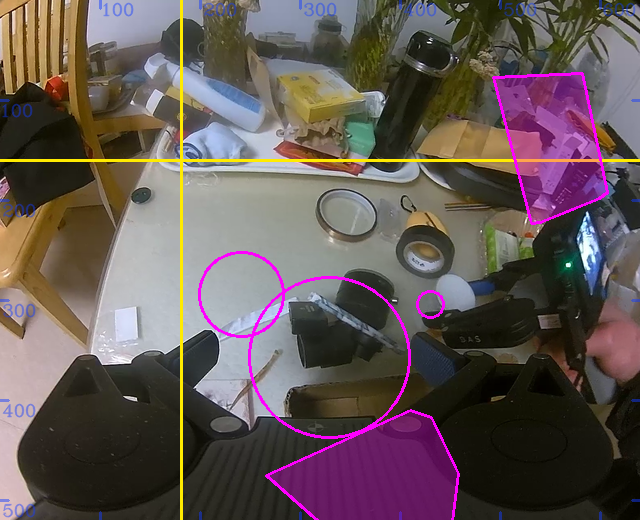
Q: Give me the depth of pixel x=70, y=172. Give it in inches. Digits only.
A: 16.1
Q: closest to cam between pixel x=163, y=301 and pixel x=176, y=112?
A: pixel x=163, y=301
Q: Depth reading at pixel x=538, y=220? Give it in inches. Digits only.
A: 20.2
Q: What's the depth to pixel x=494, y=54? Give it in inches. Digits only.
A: 13.9
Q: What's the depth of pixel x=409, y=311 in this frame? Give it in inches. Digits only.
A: 14.0
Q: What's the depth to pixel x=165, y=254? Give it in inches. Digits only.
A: 13.1
